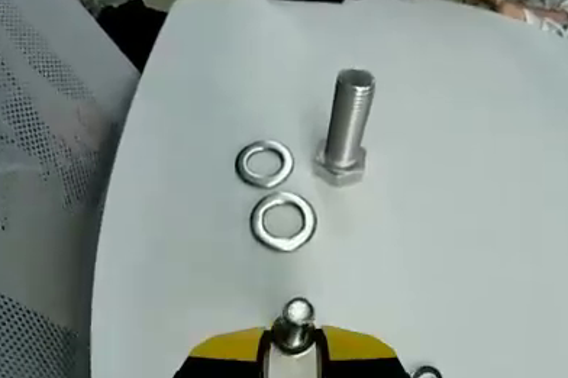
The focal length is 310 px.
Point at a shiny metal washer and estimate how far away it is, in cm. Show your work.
Position in the image: (262, 181)
Endpoints: (236, 165), (293, 165)
Size in pixels = 293 - 236 = 57 px
Actual size ~ 3.5 cm
Distance from the camera = focal length * actual size / size in pixels = 310 * 3.5 / 57 = 19.0 cm
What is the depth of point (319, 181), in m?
0.183
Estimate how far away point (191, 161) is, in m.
0.192
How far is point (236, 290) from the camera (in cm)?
14.5
